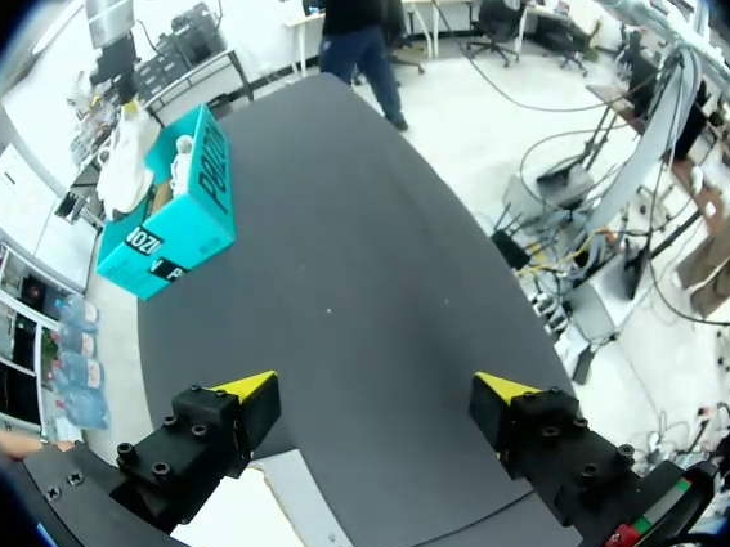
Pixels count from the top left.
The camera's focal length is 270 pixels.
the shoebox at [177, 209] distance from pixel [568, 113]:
2788 mm
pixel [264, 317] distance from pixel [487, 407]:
375 mm
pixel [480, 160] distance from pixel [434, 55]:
1831 mm
